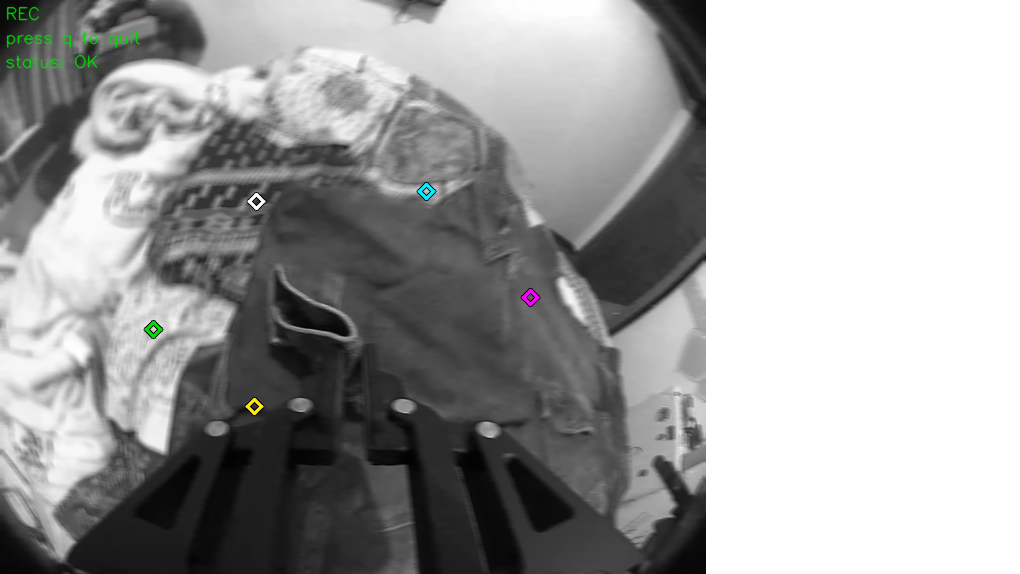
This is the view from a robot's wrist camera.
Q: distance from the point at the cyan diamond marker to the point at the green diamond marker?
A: approximately 36.1 cm
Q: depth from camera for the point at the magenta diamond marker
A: approximately 27.8 cm
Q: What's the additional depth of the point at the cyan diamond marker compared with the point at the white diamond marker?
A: approximately 9.5 cm
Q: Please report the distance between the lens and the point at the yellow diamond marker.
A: approximately 16.0 cm
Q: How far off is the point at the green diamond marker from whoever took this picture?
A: approximately 18.7 cm
